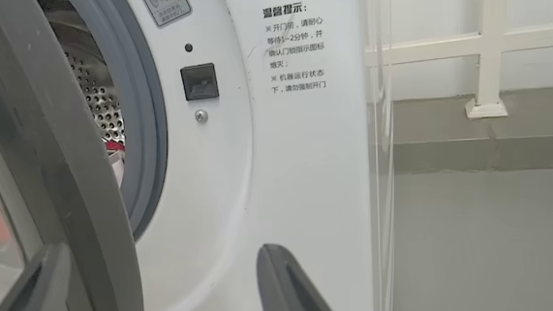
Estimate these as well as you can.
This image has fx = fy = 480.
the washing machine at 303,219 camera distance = 29.2cm
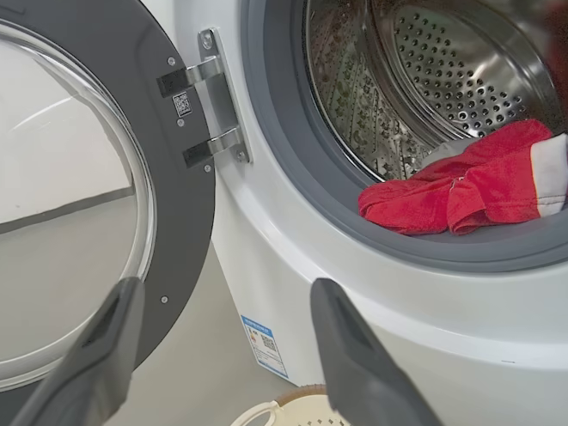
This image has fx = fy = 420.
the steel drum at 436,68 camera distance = 56.6cm
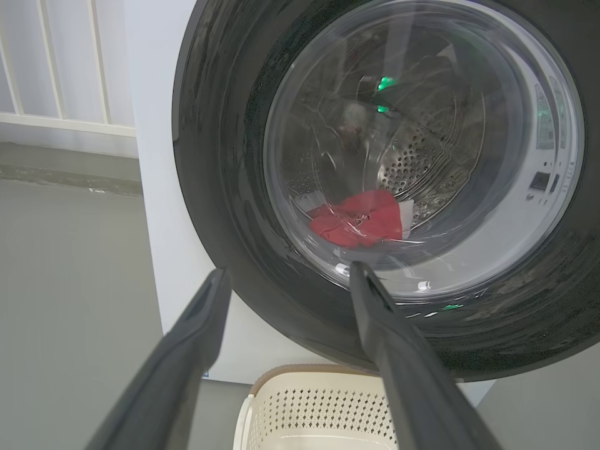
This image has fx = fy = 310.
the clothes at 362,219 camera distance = 42.6cm
